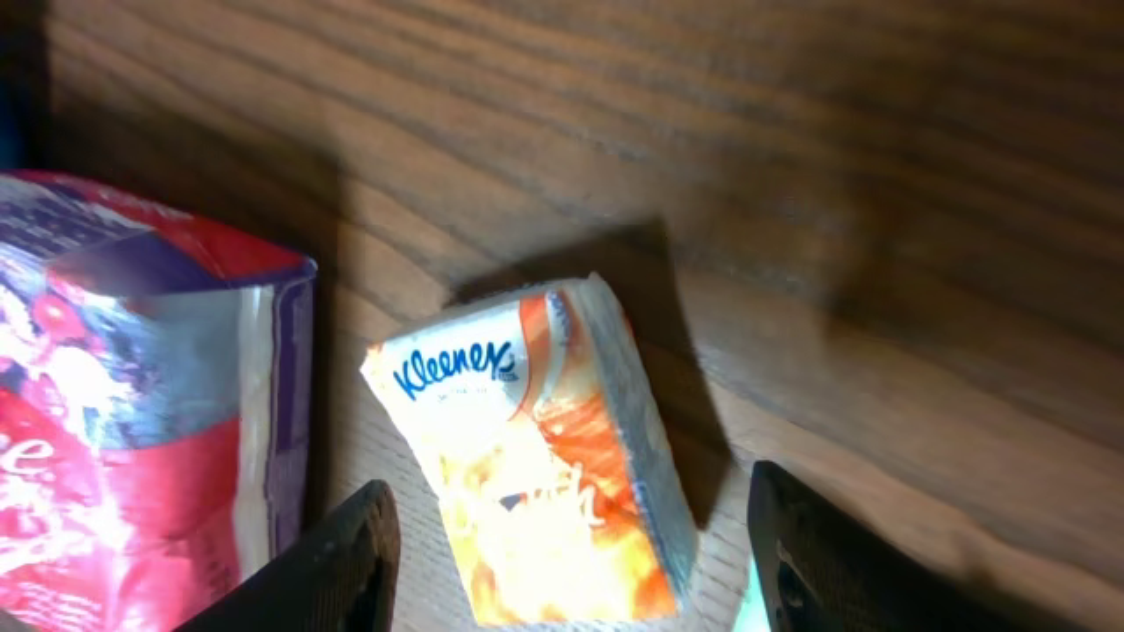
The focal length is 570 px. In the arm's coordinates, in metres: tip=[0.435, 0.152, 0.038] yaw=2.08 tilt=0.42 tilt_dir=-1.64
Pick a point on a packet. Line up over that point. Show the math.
Packet: at (158, 304)
Spot straight below the gripper: (588, 475)
Offset right in the image ≈ -0.092 m
Offset up in the image ≈ 0.031 m
Image right, in the arm's axes = (cos(yaw), sin(yaw)) = (cos(2.08), sin(2.08)) = (-0.487, 0.873)
Image up, in the arm's axes = (-sin(yaw), cos(yaw)) = (-0.873, -0.487)
Move = offset right · image right + offset up · image up = -0.092 · (-0.487, 0.873) + 0.031 · (-0.873, -0.487) = (0.018, -0.095) m
Target = tip + move = (0.435, 0.152) + (0.018, -0.095) = (0.453, 0.057) m
Distance to move = √(0.018² + (-0.095)²) = 0.097 m
Lined up already (within 0.02 m)? 0.097 ≥ 0.02, so no
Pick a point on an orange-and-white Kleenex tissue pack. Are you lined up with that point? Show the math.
Orange-and-white Kleenex tissue pack: at (510, 385)
Spot straight below the gripper: (588, 475)
Offset right in the image ≈ -0.016 m
Offset up in the image ≈ 0.017 m
Image right, in the arm's axes = (cos(yaw), sin(yaw)) = (cos(2.08), sin(2.08)) = (-0.487, 0.873)
Image up, in the arm's axes = (-sin(yaw), cos(yaw)) = (-0.873, -0.487)
Move = offset right · image right + offset up · image up = -0.016 · (-0.487, 0.873) + 0.017 · (-0.873, -0.487) = (-0.007, -0.022) m
Target = tip + move = (0.435, 0.152) + (-0.007, -0.022) = (0.428, 0.130) m
Distance to move = √((-0.007)² + (-0.022)²) = 0.023 m
Lined up (within 0.02 m)? 0.023 ≥ 0.02, so no
